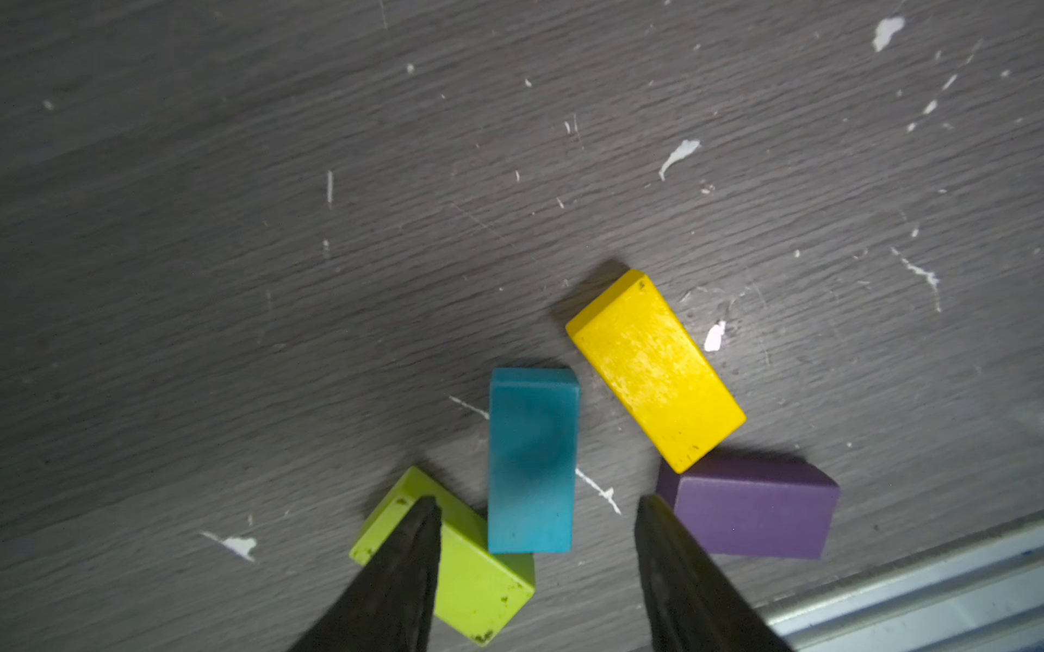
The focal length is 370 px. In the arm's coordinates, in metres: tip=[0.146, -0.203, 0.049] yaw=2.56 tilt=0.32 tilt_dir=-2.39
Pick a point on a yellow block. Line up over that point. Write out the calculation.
Yellow block: pixel (628, 333)
Spot straight below the gripper: (525, 467)
Error right in the picture ≈ 0.032 m
Error up in the picture ≈ 0.042 m
Picture right, in the arm's axes = (cos(yaw), sin(yaw)) = (cos(2.56), sin(2.56)) = (-0.836, 0.549)
Picture up, in the arm's axes = (-sin(yaw), cos(yaw)) = (-0.549, -0.836)
Move = error right × picture right + error up × picture up = 0.032 × (-0.836, 0.549) + 0.042 × (-0.549, -0.836) = (-0.050, -0.018) m
Goal = tip + move = (0.146, -0.203) + (-0.050, -0.018) = (0.096, -0.221) m
Distance to move = √((-0.050)² + (-0.018)²) = 0.053 m
Lined up to begin with (within 0.02 m)? 0.053 ≥ 0.02, so no
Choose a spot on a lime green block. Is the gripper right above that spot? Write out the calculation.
Lime green block: pixel (487, 585)
Spot straight below the gripper: (525, 467)
Error right in the picture ≈ -0.014 m
Error up in the picture ≈ -0.043 m
Picture right, in the arm's axes = (cos(yaw), sin(yaw)) = (cos(2.56), sin(2.56)) = (-0.836, 0.549)
Picture up, in the arm's axes = (-sin(yaw), cos(yaw)) = (-0.549, -0.836)
Move = error right × picture right + error up × picture up = -0.014 × (-0.836, 0.549) + (-0.043) × (-0.549, -0.836) = (0.035, 0.028) m
Goal = tip + move = (0.146, -0.203) + (0.035, 0.028) = (0.181, -0.175) m
Distance to move = √(0.035² + 0.028²) = 0.045 m
Lined up (within 0.02 m)? 0.045 ≥ 0.02, so no
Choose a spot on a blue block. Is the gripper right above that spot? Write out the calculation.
Blue block: pixel (534, 397)
Spot straight below the gripper: (525, 467)
Error right in the picture ≈ 0.003 m
Error up in the picture ≈ 0.022 m
Picture right, in the arm's axes = (cos(yaw), sin(yaw)) = (cos(2.56), sin(2.56)) = (-0.836, 0.549)
Picture up, in the arm's axes = (-sin(yaw), cos(yaw)) = (-0.549, -0.836)
Move = error right × picture right + error up × picture up = 0.003 × (-0.836, 0.549) + 0.022 × (-0.549, -0.836) = (-0.015, -0.017) m
Goal = tip + move = (0.146, -0.203) + (-0.015, -0.017) = (0.131, -0.220) m
Distance to move = √((-0.015)² + (-0.017)²) = 0.023 m
Lined up (within 0.02 m)? 0.023 ≥ 0.02, so no
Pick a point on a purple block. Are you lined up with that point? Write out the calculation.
Purple block: pixel (756, 508)
Spot straight below the gripper: (525, 467)
Error right in the picture ≈ 0.081 m
Error up in the picture ≈ -0.019 m
Picture right, in the arm's axes = (cos(yaw), sin(yaw)) = (cos(2.56), sin(2.56)) = (-0.836, 0.549)
Picture up, in the arm's axes = (-sin(yaw), cos(yaw)) = (-0.549, -0.836)
Move = error right × picture right + error up × picture up = 0.081 × (-0.836, 0.549) + (-0.019) × (-0.549, -0.836) = (-0.057, 0.060) m
Goal = tip + move = (0.146, -0.203) + (-0.057, 0.060) = (0.089, -0.143) m
Distance to move = √((-0.057)² + 0.060²) = 0.083 m
Lined up (within 0.02 m)? 0.083 ≥ 0.02, so no
